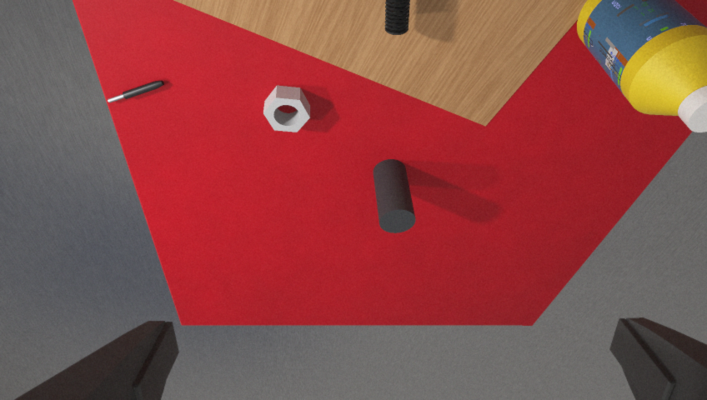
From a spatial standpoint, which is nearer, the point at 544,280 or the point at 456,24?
the point at 456,24

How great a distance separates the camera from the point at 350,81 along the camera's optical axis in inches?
17.37

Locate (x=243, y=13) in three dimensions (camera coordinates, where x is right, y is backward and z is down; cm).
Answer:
(-9.2, -38.6, -15.6)

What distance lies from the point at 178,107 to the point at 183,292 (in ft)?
1.131

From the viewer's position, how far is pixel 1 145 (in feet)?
4.617

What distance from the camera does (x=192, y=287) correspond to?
2.257ft

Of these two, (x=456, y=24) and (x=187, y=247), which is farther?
(x=187, y=247)

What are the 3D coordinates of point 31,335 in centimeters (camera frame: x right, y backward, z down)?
(-159.1, -227.4, 66.9)

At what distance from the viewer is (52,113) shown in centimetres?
133.4

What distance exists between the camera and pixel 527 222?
2.026 feet

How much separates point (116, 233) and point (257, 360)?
123.9 cm

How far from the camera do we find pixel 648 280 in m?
2.225

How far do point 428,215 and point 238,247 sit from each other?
0.259 meters

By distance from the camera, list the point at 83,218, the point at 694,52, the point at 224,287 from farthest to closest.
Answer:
1. the point at 83,218
2. the point at 224,287
3. the point at 694,52

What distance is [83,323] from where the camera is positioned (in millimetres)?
2220

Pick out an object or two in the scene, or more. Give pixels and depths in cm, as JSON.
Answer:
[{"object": "nut", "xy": [283, 117], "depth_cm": 45.8}, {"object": "cylinder", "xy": [393, 197], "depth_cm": 47.9}, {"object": "plug", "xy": [137, 91], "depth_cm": 42.8}, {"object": "bottle", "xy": [651, 55], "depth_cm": 32.3}]

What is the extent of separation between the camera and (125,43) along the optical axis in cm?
40.0

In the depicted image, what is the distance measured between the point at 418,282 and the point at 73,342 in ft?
7.599
